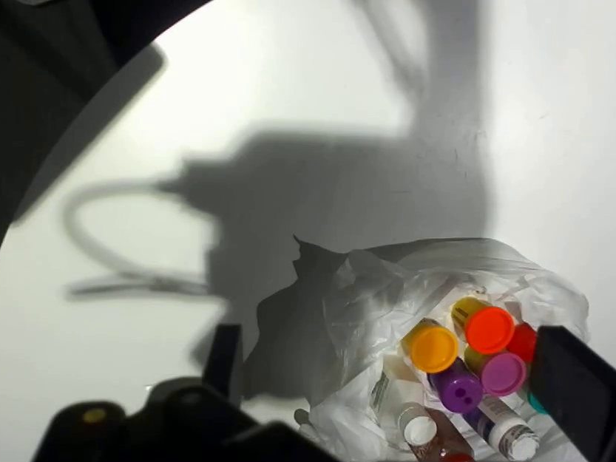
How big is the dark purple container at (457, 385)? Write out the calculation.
Physical size: about 5.6 cm
Edge pixels: (446, 369), (472, 410)
Size in pixels = sqrt((472 - 446)^2 + (410 - 369)^2) = 49 px
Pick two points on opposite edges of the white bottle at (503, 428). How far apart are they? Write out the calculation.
Physical size: about 4.5 cm
Edge pixels: (489, 444), (517, 415)
Size in pixels = sqrt((517 - 489)^2 + (444 - 415)^2) = 40 px
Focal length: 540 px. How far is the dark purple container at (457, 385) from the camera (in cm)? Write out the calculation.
Distance = focal length * physical size / size in pixels = 540 * 5.6 / 49 = 61.7 cm
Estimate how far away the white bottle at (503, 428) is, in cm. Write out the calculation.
Distance = focal length * physical size / size in pixels = 540 * 4.5 / 40 = 60.8 cm
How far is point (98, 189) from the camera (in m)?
0.521
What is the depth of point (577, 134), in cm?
56.5
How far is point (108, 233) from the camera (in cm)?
53.4
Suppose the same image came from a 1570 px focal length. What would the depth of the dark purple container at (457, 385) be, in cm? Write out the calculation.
Distance = focal length * physical size / size in pixels = 1570 * 5.6 / 49 = 179.4 cm
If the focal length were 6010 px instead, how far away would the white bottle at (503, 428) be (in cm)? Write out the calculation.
Distance = focal length * physical size / size in pixels = 6010 * 4.5 / 40 = 676.1 cm
